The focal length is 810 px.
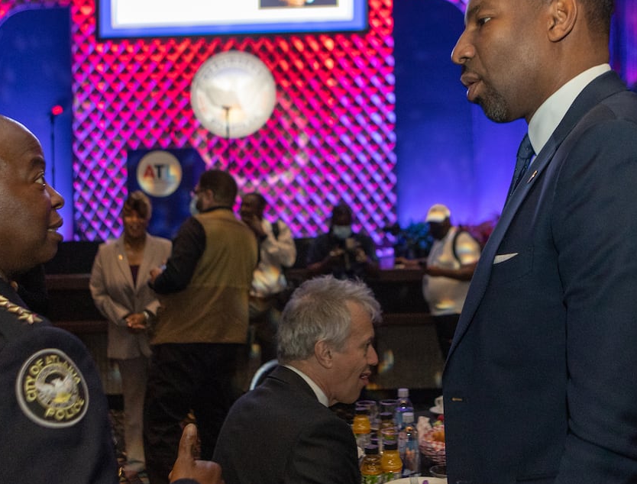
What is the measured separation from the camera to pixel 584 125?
768 mm

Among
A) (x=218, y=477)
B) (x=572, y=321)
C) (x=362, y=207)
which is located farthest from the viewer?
(x=362, y=207)

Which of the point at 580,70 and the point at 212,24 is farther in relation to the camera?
the point at 212,24

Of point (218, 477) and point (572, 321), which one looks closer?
point (572, 321)

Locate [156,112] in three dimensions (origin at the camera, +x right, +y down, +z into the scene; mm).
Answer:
(-1305, -1043, 6502)

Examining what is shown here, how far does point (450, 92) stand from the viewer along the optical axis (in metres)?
6.42

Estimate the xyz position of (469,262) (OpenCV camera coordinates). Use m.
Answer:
(0.67, 0.09, 3.57)

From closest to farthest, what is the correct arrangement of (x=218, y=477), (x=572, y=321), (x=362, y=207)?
(x=572, y=321)
(x=218, y=477)
(x=362, y=207)

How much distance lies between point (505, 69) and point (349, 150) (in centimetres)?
556

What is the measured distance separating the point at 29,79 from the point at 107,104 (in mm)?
725

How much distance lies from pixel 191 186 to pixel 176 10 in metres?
1.13

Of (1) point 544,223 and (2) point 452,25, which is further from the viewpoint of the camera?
(2) point 452,25

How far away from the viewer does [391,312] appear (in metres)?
4.16

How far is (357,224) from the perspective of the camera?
6.25m

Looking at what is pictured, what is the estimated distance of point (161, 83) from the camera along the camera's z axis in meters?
6.50

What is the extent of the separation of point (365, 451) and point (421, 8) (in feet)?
17.3

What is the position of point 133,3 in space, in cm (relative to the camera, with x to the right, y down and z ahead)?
(-115, -148, 501)

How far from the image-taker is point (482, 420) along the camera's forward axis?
2.75 ft

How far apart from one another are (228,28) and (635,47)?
324 cm

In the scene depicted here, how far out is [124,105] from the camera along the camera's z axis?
652 cm

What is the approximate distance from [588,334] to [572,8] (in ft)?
1.18

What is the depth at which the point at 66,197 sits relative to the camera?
21.6 feet

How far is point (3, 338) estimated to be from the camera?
72 centimetres
